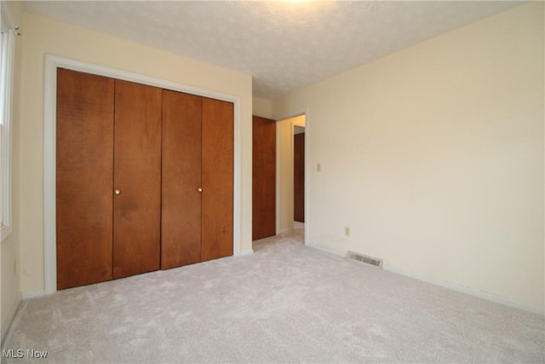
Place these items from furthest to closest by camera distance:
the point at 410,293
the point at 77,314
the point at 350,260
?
the point at 350,260, the point at 410,293, the point at 77,314

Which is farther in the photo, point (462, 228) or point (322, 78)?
point (322, 78)

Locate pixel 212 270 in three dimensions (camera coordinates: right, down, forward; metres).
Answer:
(-0.68, 1.00, 2.75)

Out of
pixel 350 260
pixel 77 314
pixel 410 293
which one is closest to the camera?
pixel 77 314

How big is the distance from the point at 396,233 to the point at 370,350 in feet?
5.19

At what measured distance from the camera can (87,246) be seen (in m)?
2.34

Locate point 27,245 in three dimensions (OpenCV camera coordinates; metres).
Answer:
(-2.10, 0.54, 2.09)

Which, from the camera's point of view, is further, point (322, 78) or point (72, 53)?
point (322, 78)

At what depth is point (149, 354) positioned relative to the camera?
4.72ft

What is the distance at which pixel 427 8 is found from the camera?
197 cm

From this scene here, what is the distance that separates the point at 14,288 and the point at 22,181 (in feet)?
2.81

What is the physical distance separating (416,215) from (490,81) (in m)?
1.36

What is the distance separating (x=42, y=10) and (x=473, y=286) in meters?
4.43

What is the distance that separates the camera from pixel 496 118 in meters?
2.07

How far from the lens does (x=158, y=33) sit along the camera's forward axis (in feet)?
7.68

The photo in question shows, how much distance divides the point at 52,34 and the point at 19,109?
2.41ft

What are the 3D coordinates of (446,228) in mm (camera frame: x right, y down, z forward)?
(1698, 448, 2373)

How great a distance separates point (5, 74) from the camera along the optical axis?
1732mm

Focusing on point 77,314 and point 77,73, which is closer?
point 77,314

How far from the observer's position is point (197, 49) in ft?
8.71

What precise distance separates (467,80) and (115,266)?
12.6 feet

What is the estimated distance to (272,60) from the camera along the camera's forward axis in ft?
9.51

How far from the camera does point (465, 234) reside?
7.41 feet
